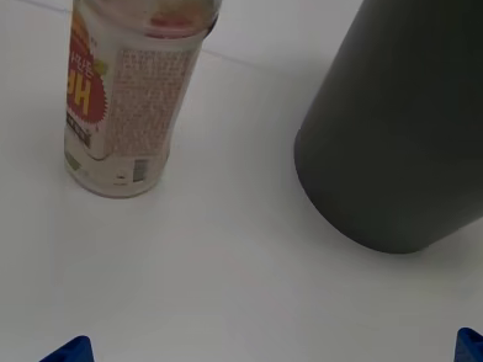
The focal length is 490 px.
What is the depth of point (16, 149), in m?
0.319
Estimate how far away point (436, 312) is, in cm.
38.7
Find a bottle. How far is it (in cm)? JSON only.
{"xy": [134, 19], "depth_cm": 21.0}
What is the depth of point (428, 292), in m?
0.394
